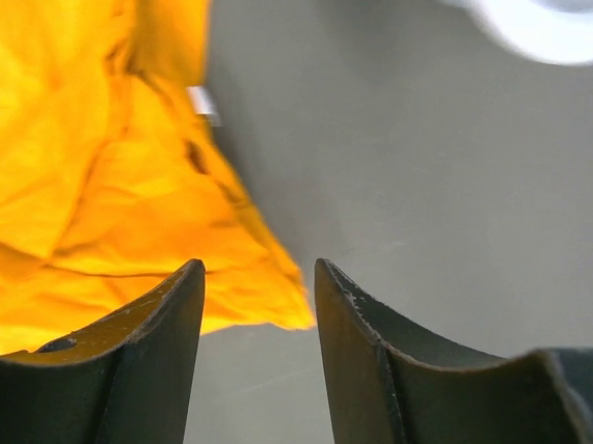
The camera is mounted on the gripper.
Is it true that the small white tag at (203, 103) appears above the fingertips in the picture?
yes
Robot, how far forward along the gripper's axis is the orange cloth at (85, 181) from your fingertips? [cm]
6.7
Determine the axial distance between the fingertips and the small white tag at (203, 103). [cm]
9.5
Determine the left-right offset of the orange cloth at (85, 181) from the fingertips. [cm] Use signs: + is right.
-9.1
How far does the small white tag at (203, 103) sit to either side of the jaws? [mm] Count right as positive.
-29
